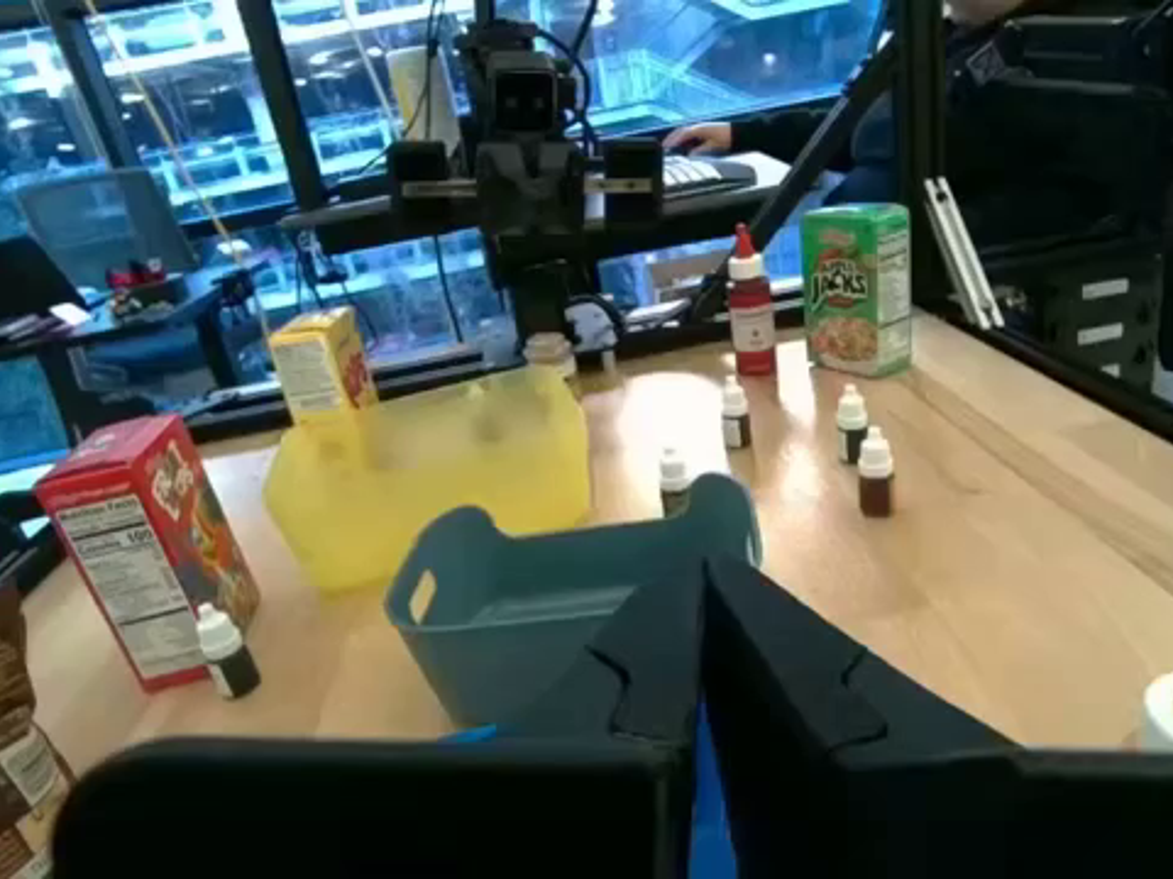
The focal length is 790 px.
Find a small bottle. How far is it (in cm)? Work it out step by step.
Position in the image: (230, 662)
Endpoints: (203, 603), (244, 694)
Size in pixels = √((244 − 203)² + (694 − 603)²) = 100 px
Physical size ≈ 4.9 cm
Depth = focal length × physical size / size in pixels = 790 × 4.9 / 100 = 38.7 cm
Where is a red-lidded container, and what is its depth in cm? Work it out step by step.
Position in the image: (751, 313)
Endpoints: (747, 228), (754, 374)
Size in pixels = √((754 − 747)² + (374 − 228)²) = 146 px
Physical size ≈ 11.9 cm
Depth = focal length × physical size / size in pixels = 790 × 11.9 / 146 = 64.4 cm
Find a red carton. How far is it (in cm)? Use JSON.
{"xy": [128, 496], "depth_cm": 35.7}
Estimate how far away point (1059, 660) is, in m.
0.313
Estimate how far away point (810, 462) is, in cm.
50.0
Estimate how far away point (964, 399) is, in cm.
54.9
